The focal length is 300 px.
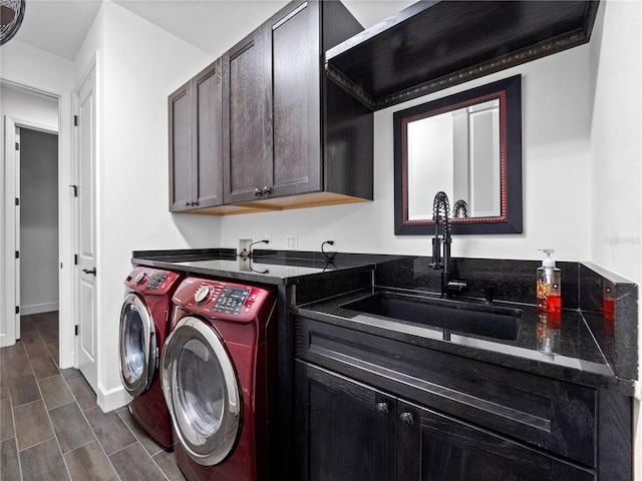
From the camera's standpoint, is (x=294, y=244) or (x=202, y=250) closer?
(x=294, y=244)

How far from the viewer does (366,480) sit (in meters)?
0.94

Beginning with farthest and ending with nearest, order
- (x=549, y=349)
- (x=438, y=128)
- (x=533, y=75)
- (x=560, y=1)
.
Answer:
(x=438, y=128)
(x=533, y=75)
(x=560, y=1)
(x=549, y=349)

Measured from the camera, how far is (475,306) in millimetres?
1198

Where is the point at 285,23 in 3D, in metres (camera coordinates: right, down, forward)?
(-0.17, -1.07, 1.47)

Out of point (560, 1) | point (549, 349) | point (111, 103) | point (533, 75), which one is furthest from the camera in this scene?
point (111, 103)

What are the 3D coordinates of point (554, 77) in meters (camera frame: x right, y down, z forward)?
(0.90, -0.63, 1.15)

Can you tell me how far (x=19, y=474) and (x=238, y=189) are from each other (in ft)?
5.68

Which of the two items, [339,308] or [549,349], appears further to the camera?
[339,308]

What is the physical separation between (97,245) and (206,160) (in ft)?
3.04

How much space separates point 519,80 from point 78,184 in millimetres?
3066

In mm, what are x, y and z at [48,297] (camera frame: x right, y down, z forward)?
(-3985, 829, 4387)

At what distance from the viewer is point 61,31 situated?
2.21 metres

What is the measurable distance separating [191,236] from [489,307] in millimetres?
2180

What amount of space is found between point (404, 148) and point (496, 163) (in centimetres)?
44

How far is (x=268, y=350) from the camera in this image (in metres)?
1.14

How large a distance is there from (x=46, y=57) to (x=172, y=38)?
3.64 feet

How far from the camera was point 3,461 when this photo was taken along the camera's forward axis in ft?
4.93

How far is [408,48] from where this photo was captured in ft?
3.98

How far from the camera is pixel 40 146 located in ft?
14.3

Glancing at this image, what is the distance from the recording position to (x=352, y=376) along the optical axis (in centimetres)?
98

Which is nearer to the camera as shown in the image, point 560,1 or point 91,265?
point 560,1

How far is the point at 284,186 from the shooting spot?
59.3 inches
